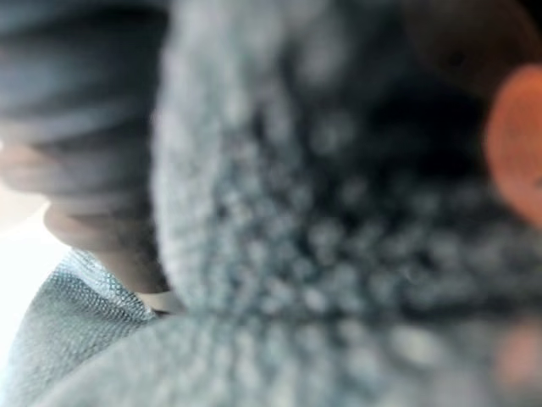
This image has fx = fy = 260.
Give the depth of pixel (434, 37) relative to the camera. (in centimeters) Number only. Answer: 3.5
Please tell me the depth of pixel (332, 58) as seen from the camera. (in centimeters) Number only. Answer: 3.6
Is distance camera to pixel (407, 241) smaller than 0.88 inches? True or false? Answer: False
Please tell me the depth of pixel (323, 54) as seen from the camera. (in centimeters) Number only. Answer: 3.6
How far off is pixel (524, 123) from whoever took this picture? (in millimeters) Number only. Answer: 36
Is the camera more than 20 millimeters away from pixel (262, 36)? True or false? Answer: True
